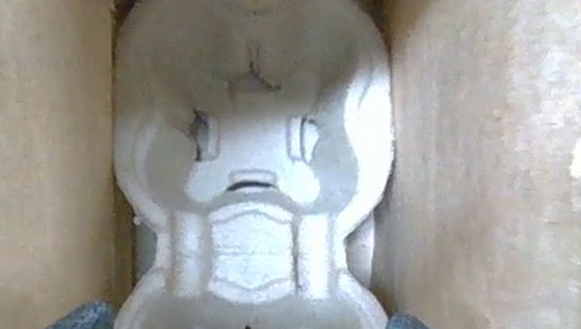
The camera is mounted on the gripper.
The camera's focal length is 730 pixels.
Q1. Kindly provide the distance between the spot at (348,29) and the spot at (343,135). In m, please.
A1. 0.033 meters.

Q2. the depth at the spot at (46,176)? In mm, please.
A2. 179 millimeters.

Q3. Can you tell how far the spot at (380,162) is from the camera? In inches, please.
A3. 9.4 inches.

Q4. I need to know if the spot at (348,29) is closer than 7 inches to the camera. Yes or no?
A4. No.

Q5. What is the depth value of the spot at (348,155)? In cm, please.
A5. 23.8 centimeters.

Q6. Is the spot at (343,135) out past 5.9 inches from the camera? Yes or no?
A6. Yes.

